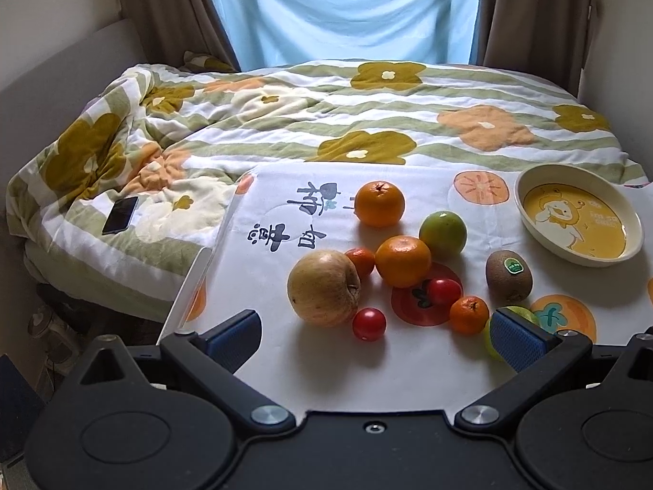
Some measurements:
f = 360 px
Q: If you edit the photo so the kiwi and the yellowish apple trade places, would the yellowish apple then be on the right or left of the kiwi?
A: right
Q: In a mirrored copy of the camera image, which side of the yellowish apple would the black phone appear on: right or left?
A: right
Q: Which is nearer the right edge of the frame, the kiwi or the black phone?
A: the kiwi
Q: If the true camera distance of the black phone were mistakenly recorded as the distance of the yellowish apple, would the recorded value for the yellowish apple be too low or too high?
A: too high
